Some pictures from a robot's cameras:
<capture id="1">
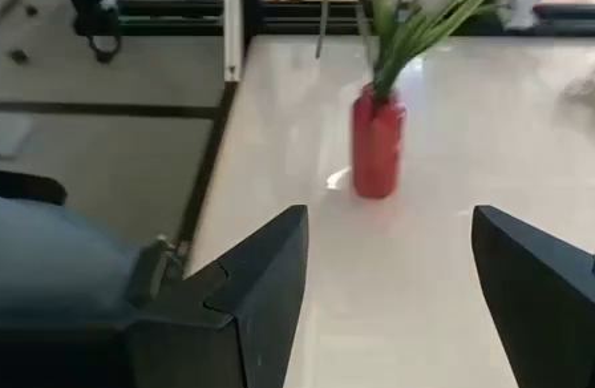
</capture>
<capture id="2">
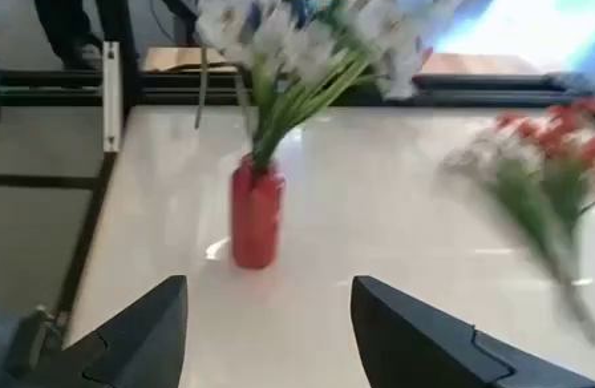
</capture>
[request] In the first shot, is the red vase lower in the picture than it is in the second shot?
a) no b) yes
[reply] a
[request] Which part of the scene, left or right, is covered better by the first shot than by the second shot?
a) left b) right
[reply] a
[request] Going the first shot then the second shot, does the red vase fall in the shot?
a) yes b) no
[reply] a
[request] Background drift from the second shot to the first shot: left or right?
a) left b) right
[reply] b
